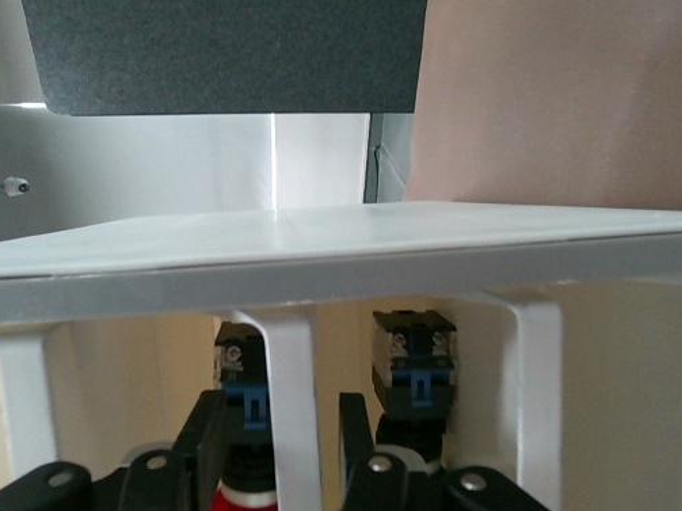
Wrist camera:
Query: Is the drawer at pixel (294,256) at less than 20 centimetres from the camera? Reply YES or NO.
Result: YES
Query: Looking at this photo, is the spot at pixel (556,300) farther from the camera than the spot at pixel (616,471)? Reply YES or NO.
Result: NO
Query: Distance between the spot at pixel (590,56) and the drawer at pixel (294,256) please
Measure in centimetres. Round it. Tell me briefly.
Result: ~22 centimetres
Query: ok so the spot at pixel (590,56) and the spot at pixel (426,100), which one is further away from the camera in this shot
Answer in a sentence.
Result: The spot at pixel (426,100) is more distant.
